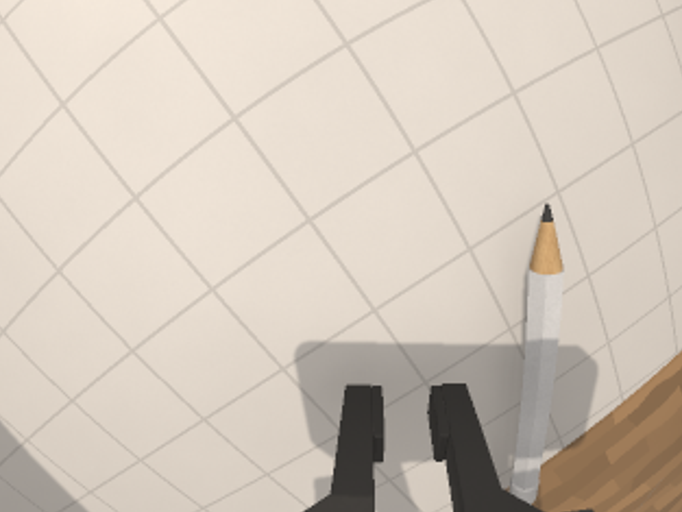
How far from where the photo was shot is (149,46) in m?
0.074

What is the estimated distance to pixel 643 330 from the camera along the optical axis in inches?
4.41

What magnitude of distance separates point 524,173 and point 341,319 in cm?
5.1

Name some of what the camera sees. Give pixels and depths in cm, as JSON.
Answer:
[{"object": "pencil", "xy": [539, 358], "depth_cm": 9.7}]

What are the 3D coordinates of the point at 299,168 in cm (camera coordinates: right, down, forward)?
(-0.8, -1.7, 8.6)

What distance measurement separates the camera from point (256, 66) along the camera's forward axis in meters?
0.079

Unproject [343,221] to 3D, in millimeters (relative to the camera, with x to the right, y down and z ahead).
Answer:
(0, -7, 91)

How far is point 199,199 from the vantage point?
0.086m

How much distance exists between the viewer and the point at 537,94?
0.086 metres

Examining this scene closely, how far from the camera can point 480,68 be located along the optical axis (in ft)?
0.274

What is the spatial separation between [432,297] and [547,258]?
0.027 metres

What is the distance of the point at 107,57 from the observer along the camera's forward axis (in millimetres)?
74

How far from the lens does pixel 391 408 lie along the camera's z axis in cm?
10.9
